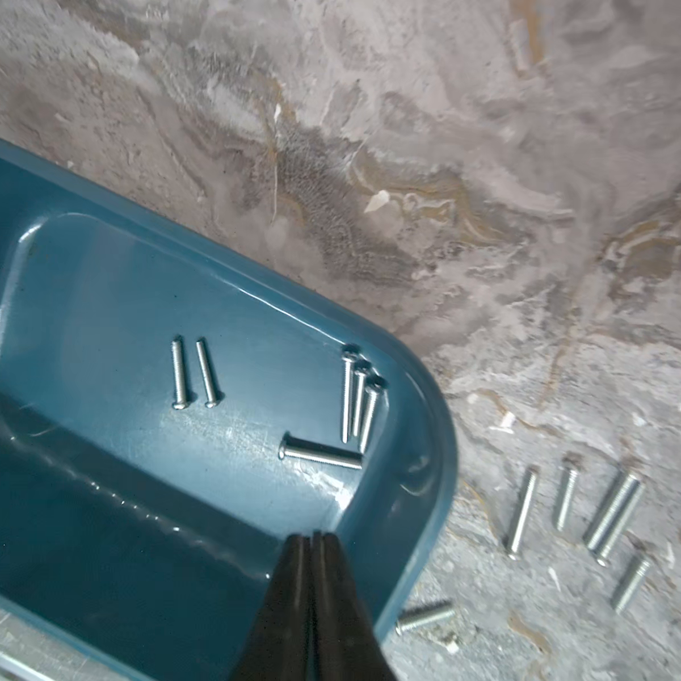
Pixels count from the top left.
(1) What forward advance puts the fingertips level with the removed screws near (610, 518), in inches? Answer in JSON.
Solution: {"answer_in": 2.7}
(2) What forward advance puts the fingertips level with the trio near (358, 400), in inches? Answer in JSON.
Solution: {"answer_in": 3.8}
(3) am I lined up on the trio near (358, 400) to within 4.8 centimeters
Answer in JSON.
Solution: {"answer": true}
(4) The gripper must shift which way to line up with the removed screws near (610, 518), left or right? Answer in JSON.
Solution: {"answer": "right"}
